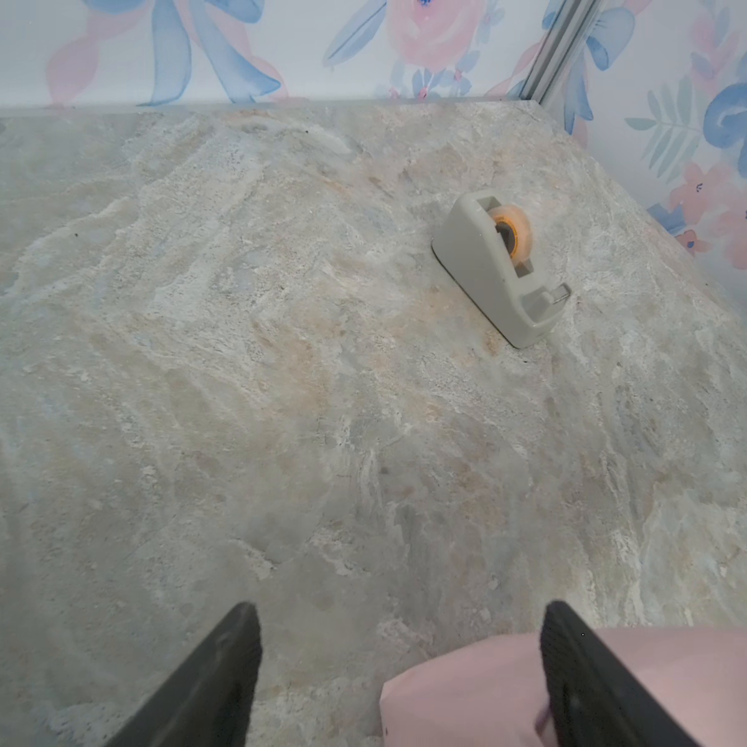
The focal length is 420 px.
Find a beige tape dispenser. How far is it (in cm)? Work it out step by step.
Pixel: (503, 266)
Edge pixels: (454, 204), (555, 324)
Span in the image = √((555 - 454)² + (324 - 204)²) = 157 px
Physical span ≈ 12.0 cm
Distance from the camera = focal length · physical span / span in the image = 420 · 12.0 / 157 = 32.1 cm
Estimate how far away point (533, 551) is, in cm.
25.3
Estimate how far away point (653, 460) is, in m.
0.328
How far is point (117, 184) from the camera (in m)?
0.285
